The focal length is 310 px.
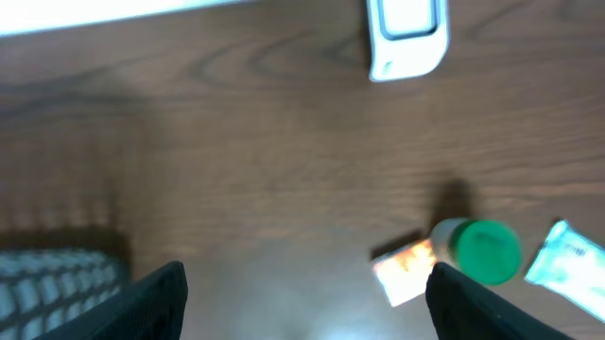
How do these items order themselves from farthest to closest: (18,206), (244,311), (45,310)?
1. (18,206)
2. (244,311)
3. (45,310)

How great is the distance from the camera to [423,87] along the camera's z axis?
16.72 inches

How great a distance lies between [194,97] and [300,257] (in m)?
0.265

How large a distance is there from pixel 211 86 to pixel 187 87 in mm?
34

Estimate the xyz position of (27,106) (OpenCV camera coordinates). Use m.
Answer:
(-0.399, -0.093, 0.437)

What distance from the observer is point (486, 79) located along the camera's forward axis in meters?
0.423

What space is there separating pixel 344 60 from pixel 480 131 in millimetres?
210

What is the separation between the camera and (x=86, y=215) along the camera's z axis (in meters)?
0.413

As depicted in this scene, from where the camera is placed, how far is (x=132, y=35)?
17.65 inches

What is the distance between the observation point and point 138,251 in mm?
405

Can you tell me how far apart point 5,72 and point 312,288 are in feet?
1.768

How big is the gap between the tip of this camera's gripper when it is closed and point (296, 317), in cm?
33.1

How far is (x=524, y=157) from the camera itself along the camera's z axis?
40.7cm

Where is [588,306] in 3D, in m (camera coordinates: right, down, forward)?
(0.340, 0.163, 0.365)

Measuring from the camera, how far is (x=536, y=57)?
0.425 m

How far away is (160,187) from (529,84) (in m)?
0.527

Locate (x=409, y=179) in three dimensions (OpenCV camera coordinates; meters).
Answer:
(0.139, 0.013, 0.408)

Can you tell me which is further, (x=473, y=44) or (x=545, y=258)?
(x=473, y=44)

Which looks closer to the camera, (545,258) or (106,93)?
(545,258)

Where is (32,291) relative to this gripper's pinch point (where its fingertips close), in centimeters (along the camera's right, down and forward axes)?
(-21.7, 6.3, 14.8)

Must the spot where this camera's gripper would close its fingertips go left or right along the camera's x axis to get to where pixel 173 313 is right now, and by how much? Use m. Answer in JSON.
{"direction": "left", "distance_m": 0.038}

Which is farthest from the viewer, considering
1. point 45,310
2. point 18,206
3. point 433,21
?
point 18,206

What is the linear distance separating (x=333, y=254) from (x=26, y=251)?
41.1 centimetres

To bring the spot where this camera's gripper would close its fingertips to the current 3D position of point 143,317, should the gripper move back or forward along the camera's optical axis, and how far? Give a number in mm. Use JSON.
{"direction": "back", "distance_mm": 21}

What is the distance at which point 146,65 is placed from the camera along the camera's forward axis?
17.36 inches

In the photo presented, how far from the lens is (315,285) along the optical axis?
15.48 inches

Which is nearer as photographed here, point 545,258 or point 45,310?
point 45,310
